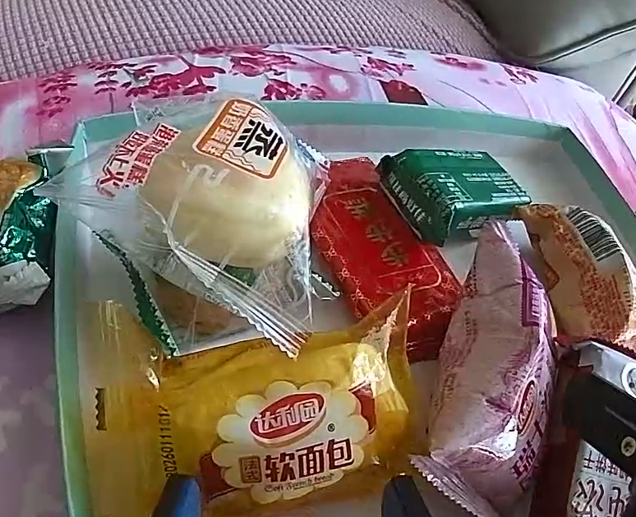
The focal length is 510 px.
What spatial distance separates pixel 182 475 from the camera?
10.4 cm

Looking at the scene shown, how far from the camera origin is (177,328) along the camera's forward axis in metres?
0.169

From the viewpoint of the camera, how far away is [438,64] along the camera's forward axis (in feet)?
1.184

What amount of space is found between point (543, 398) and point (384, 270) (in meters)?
0.082

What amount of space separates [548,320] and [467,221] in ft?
0.222

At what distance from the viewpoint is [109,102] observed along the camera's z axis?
25.9 centimetres

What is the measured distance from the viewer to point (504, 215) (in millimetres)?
231

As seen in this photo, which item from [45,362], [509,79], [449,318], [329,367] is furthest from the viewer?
[509,79]

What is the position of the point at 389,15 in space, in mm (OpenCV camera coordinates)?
(65, -223, 417)

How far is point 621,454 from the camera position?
0.354 ft

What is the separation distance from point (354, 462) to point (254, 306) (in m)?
0.049

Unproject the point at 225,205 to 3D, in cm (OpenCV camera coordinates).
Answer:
(-2.5, -1.5, 13.7)

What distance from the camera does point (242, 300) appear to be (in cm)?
13.2

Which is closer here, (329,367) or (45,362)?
(329,367)

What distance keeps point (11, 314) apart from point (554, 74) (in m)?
0.509

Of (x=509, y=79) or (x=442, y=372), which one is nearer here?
(x=442, y=372)

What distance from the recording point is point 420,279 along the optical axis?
0.206 m

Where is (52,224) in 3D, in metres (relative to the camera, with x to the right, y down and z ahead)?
(-0.098, -0.016, 0.171)

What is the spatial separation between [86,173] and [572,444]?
0.555ft

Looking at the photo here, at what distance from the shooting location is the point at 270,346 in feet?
0.448

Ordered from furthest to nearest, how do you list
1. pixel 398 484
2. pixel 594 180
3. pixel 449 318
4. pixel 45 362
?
pixel 594 180, pixel 449 318, pixel 45 362, pixel 398 484

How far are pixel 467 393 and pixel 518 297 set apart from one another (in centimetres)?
4.3
